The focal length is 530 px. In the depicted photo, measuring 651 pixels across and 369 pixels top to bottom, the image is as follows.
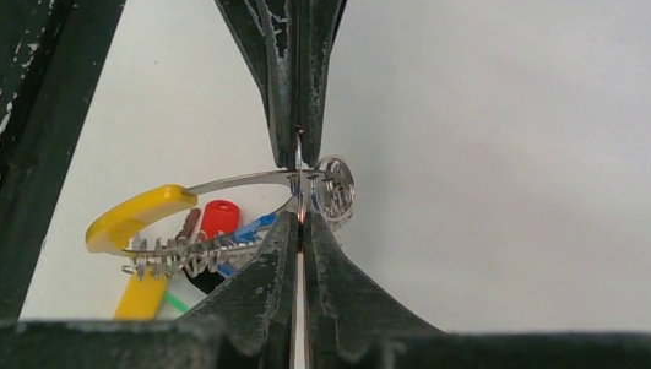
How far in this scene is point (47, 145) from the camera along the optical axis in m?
0.314

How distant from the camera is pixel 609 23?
571 millimetres

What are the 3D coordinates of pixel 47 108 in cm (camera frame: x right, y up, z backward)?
(-17.5, 4.8, -32.1)

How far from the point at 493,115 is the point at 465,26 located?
9.0 cm

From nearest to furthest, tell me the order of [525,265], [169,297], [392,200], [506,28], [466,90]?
[169,297]
[392,200]
[525,265]
[466,90]
[506,28]

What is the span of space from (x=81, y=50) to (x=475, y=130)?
1.019 feet

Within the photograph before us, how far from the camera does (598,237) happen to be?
0.465 metres

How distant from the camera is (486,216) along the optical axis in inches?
16.69

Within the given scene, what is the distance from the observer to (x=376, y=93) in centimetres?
42.0

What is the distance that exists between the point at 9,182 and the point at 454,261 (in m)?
0.303

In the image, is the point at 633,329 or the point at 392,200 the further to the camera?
the point at 633,329

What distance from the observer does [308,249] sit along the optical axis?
0.113m

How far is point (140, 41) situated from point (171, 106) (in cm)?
5.2

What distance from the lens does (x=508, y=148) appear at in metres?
0.456

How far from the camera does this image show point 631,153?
51.8 cm

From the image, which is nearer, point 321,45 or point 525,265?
point 321,45

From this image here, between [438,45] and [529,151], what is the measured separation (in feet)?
0.398

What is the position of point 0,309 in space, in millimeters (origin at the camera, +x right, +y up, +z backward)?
(-176, -68, -280)

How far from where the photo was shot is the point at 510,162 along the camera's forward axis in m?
0.452

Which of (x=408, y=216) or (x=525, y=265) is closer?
(x=408, y=216)

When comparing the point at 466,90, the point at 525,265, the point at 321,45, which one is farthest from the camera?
the point at 466,90

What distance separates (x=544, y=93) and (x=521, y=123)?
0.049m

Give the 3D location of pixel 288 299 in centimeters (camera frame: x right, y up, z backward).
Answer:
(-0.6, -1.9, -8.8)
